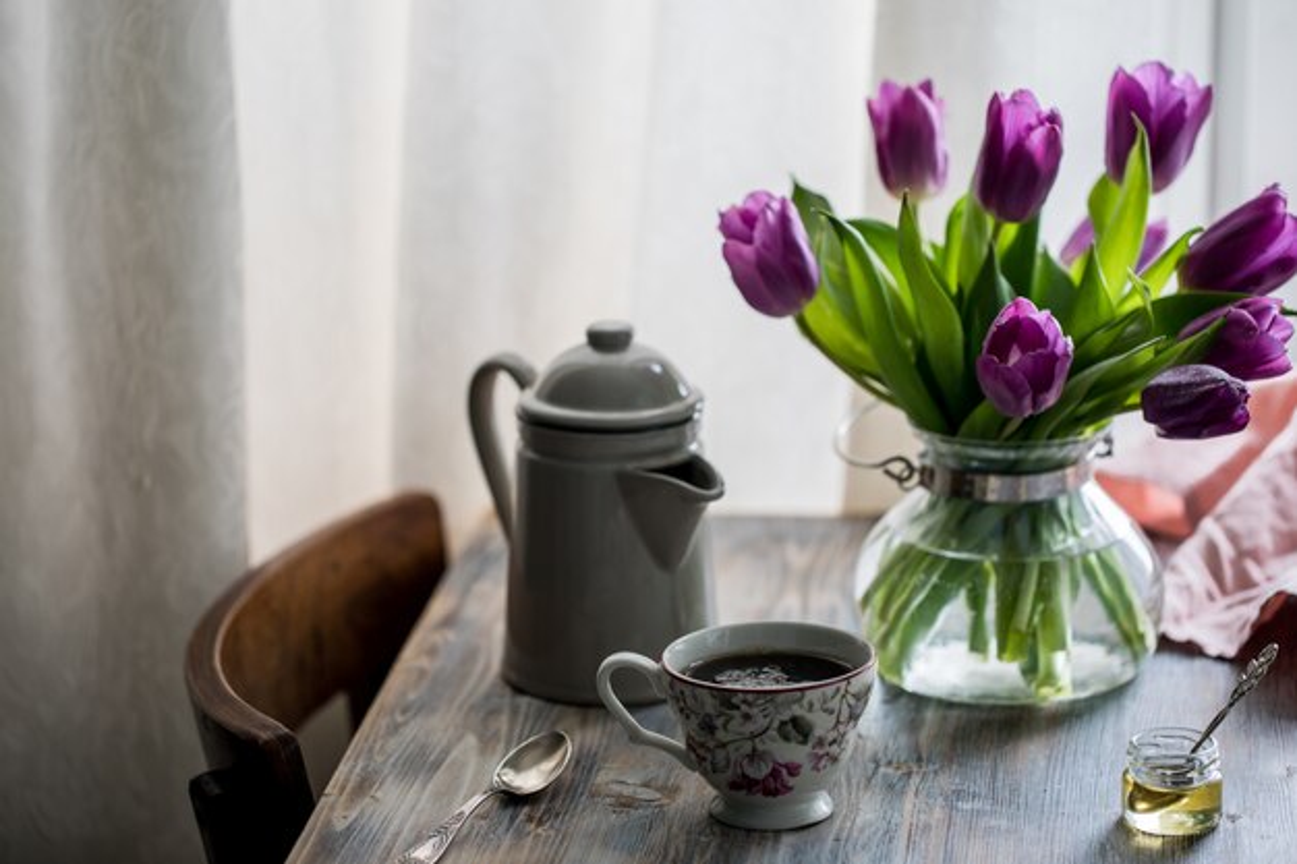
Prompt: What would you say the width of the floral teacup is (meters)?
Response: 0.12 m.

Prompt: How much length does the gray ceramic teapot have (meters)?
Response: 0.19 m.

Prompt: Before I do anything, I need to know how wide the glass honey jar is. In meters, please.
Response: 0.04 m.

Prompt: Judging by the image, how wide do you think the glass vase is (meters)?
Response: 0.15 m.

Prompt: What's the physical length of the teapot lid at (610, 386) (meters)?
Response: 0.09 m.

